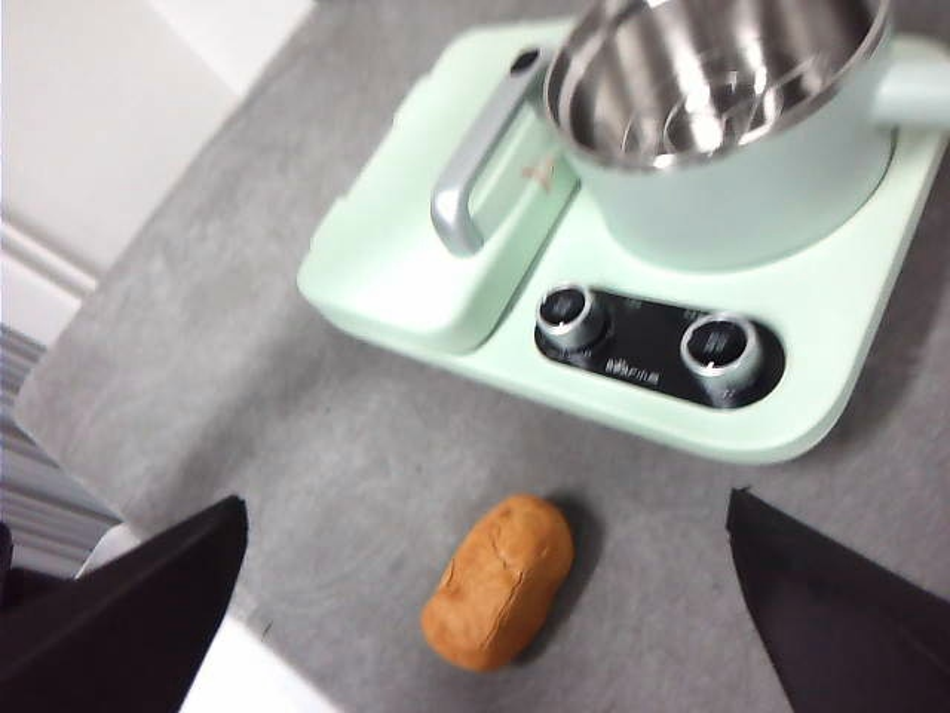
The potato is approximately 0.056 metres in width.
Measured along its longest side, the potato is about 0.091 metres.
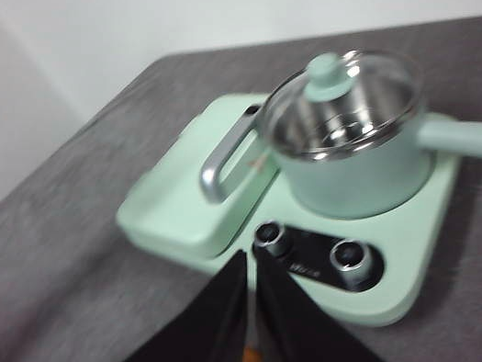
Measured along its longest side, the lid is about 0.156 metres.
